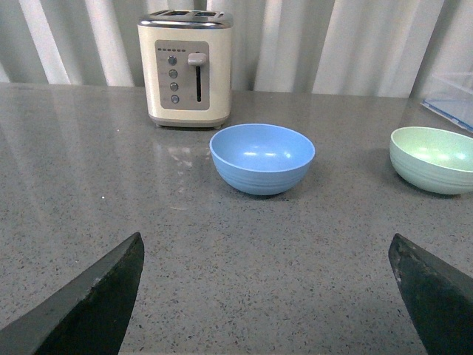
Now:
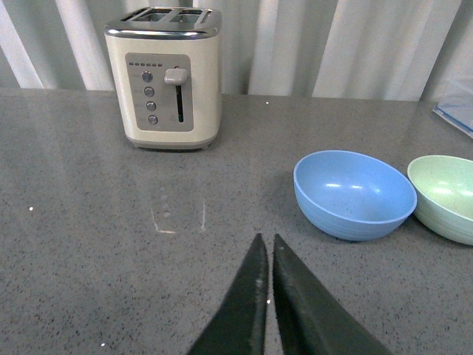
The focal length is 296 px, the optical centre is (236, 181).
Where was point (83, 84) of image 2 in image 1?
[106, 81]
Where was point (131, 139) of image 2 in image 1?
[154, 118]
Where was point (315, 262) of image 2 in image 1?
[315, 205]
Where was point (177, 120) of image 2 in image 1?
[195, 100]
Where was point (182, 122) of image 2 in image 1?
[200, 101]
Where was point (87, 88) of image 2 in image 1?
[109, 84]
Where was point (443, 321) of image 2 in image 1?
[421, 243]
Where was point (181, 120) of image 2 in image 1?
[199, 100]
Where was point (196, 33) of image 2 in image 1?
[214, 24]
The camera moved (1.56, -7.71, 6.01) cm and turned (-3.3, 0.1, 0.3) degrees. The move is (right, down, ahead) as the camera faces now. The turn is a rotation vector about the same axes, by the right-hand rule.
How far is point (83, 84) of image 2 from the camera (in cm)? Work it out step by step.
Match in image 1: (106, 81)
Lens distortion: small
Corrected for the turn = (106, 81) rotated by (3.3, -0.1, -0.3) degrees = (102, 62)
Parallax in y = 62 - 84 = -22 px
Pixels from centre = 62 - 181 = -119 px
Depth = (focal length * move down - pixels from centre * move ahead) / parallax = (296 * (-7.71) - (-119) * 6.01) / (-22) = (-2282.16 - (-715.19)) / (-22) = -1566.97 / (-22) = 71.2 cm
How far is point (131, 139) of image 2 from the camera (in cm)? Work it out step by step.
Match in image 1: (154, 118)
Lens distortion: small
Corrected for the turn = (154, 118) rotated by (3.3, -0.1, -0.3) degrees = (152, 100)
Parallax in y = 100 - 139 = -39 px
Pixels from centre = 100 - 181 = -81 px
Depth = (focal length * move down - pixels from centre * move ahead) / parallax = (296 * (-7.71) - (-81) * 6.01) / (-39) = (-2282.16 - (-486.81)) / (-39) = -1795.35 / (-39) = 46.0 cm
